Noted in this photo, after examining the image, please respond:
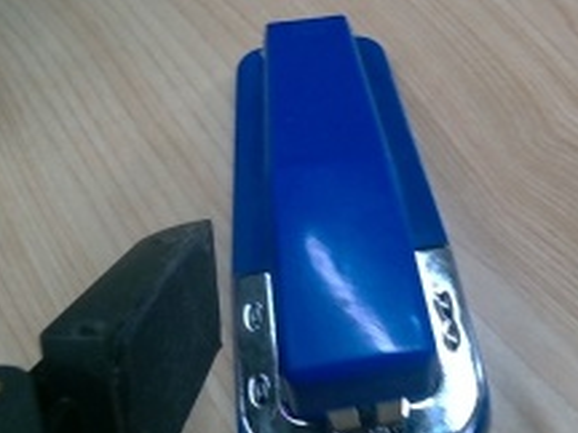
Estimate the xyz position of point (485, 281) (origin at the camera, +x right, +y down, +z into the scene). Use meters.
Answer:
(0.053, 0.018, 0.149)

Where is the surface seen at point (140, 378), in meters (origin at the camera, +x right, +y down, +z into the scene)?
(-0.018, 0.020, 0.074)

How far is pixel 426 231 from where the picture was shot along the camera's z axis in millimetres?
141

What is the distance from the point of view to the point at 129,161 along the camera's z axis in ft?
0.617

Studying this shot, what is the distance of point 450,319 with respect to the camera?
13.0 centimetres

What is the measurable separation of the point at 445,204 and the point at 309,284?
0.222 feet

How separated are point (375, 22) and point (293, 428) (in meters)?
0.148

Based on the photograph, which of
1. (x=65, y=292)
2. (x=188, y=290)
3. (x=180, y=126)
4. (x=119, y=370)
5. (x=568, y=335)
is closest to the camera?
(x=119, y=370)

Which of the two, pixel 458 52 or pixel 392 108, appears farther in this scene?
pixel 458 52

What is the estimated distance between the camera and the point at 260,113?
0.570 feet

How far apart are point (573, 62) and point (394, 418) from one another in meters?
0.139

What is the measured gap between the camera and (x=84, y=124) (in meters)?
0.199

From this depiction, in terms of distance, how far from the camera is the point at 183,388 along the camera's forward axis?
0.086 metres

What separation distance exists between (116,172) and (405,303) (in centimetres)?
11.1

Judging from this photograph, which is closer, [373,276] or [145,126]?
[373,276]

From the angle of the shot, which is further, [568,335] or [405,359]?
[568,335]

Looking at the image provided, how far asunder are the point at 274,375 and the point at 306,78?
7.1 centimetres

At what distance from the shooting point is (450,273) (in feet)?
0.445

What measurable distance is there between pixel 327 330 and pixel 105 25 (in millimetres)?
165

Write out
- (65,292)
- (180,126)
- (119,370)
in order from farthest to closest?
(180,126)
(65,292)
(119,370)

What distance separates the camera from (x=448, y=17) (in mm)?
207

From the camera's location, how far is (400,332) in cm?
10.6

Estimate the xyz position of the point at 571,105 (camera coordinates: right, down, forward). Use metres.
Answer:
(0.091, -0.036, 0.177)
